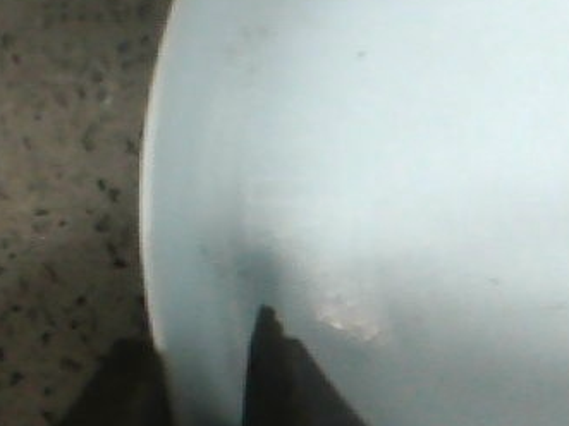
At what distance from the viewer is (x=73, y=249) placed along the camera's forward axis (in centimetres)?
12.4

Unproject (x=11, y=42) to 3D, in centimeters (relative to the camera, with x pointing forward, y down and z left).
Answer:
(12.1, -2.5, 4.0)

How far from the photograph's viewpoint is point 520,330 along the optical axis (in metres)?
0.13

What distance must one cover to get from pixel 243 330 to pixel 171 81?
38mm

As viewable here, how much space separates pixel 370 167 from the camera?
12.8 centimetres

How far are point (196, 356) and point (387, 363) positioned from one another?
0.03 meters

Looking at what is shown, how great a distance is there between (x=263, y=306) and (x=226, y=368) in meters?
0.01

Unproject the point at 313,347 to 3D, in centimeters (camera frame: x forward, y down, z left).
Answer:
(12.9, 2.0, -0.4)

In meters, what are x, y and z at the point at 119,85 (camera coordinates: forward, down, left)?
(0.123, -0.019, 0.024)

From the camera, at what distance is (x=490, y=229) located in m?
0.13

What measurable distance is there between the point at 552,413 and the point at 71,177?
0.269ft

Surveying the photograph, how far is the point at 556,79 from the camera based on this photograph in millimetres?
131

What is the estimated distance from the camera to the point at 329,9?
0.12 meters

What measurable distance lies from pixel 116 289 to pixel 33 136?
0.03 m

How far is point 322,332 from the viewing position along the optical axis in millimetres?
129

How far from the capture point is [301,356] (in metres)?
0.11

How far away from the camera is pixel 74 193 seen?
0.12m
